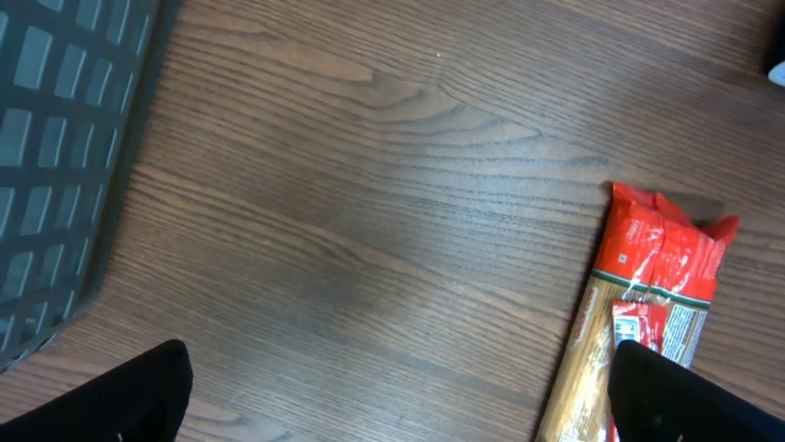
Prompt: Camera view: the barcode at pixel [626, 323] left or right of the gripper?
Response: Right

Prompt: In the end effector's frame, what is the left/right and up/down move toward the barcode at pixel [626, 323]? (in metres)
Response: Right 0.158 metres, down 0.108 metres

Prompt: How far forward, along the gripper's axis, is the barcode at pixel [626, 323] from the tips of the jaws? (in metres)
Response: ~0.141 metres

